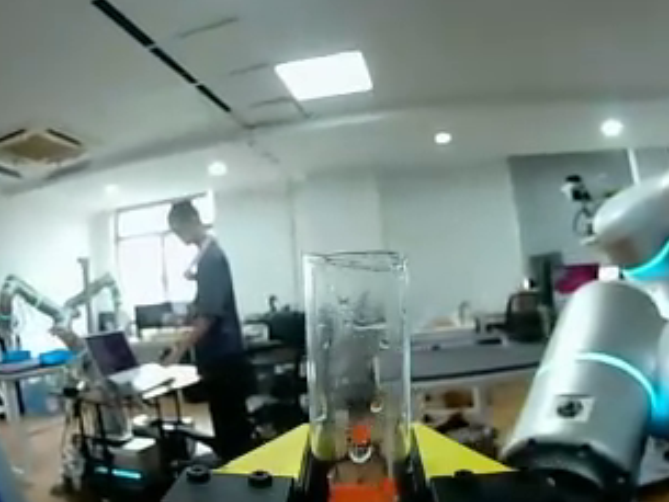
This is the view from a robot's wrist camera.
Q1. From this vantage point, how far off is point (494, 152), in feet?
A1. 16.5 ft

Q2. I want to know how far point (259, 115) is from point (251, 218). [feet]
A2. 6.4 ft

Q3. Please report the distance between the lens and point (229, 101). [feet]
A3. 11.3 ft

